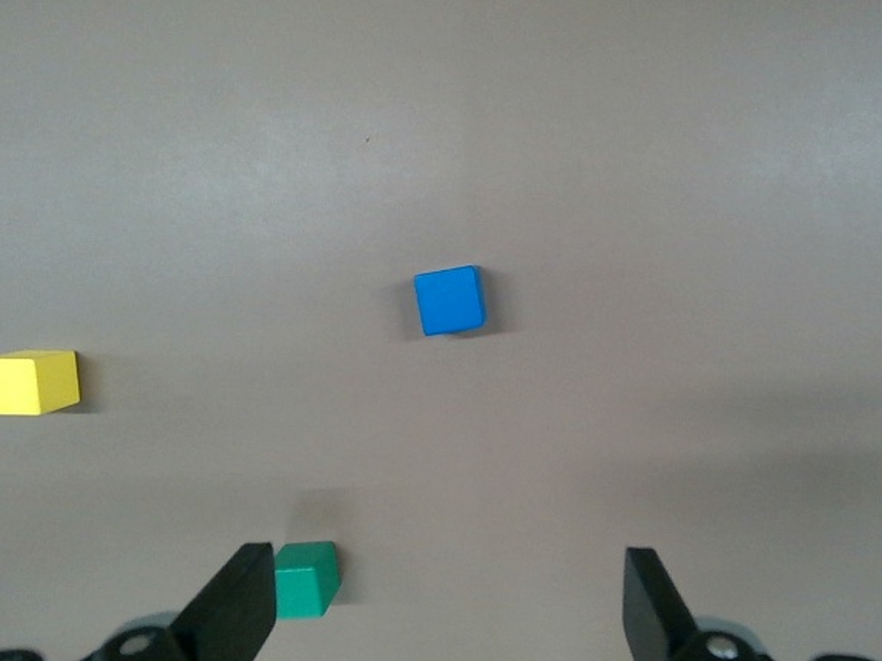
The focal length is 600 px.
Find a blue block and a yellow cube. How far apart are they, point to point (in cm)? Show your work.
Blue block: pixel (448, 293), depth ≈ 47.2 cm
Yellow cube: pixel (39, 381), depth ≈ 51.1 cm
Offset across the image ≈ 36.6 cm
Depth offset = 51.1 - 47.2 = 3.9 cm
Distance = √(offset across the image² + depth offset²) = √(36.6² + 3.9²) = 36.8 cm
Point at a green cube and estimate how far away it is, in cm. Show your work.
Pixel: (309, 574)
Opposite edges: (305, 542), (310, 617)
Apparent span = √((310 - 305)² + (617 - 542)²) = 75 px
Physical span ≈ 6.7 cm
Depth = focal length · physical span / apparent span = 600 · 6.7 / 75 = 53.6 cm
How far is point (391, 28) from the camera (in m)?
0.491
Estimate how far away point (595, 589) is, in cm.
55.8
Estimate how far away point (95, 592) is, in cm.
59.3
